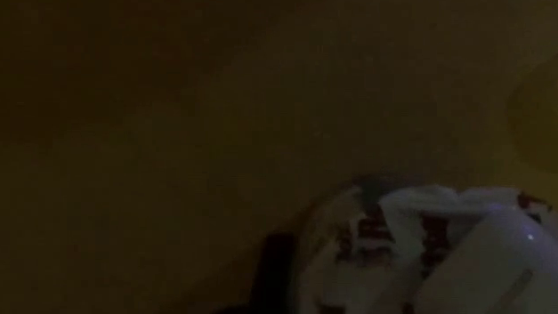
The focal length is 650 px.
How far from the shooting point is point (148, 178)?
0.843 ft

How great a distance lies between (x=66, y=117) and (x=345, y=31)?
109mm

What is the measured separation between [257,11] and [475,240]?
124 mm

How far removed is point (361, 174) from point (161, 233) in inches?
3.24

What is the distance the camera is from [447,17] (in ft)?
0.840

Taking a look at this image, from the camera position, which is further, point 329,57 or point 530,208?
point 329,57

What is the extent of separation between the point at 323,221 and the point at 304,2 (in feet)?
0.277

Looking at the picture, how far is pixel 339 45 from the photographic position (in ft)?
0.836

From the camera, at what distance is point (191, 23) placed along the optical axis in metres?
0.249

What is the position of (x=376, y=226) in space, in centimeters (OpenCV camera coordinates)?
(2.8, 1.9, 18.0)

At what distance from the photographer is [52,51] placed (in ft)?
0.811

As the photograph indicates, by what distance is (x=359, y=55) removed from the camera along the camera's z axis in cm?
25.6

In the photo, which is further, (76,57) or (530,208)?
(76,57)

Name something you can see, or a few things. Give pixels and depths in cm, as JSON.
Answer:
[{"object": "yoghurt", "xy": [352, 279], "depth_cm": 18.2}]

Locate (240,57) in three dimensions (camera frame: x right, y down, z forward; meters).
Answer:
(-0.014, -0.037, 0.253)

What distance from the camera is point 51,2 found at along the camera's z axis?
245 millimetres

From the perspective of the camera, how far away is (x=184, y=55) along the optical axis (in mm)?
251

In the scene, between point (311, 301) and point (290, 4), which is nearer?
point (311, 301)
